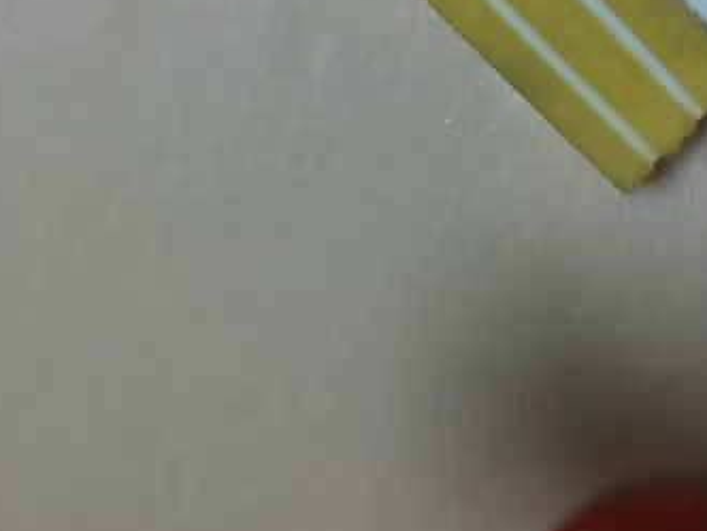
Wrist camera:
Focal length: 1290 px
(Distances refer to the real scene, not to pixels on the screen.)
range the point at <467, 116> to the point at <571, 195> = 2.7 centimetres
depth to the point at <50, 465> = 28.5 centimetres
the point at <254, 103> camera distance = 26.4 centimetres
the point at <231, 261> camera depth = 27.2 centimetres
